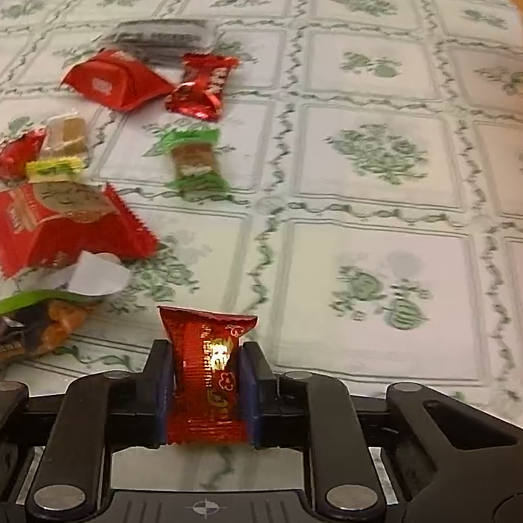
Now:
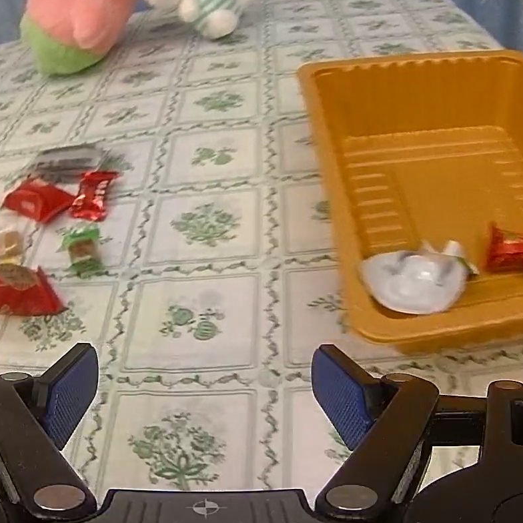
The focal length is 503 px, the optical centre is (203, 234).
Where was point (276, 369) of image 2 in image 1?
[514, 390]
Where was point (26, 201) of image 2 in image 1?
[100, 79]
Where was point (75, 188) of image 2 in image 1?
[173, 73]
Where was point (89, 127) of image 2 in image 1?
[188, 5]
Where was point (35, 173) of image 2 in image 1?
[113, 46]
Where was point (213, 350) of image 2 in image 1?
[419, 349]
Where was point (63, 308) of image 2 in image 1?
[158, 246]
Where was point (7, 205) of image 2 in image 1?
[69, 82]
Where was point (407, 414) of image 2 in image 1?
on the gripper
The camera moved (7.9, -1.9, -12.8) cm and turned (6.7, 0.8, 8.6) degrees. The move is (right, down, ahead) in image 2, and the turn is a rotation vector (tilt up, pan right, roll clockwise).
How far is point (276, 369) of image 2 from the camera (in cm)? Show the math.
Match in image 1: (514, 390)
Lens distortion: too large to triangulate
Depth by eye: about 27.6 cm
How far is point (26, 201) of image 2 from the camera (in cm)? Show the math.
Match in image 1: (100, 79)
Lens distortion: too large to triangulate
Depth by eye: about 41.9 cm
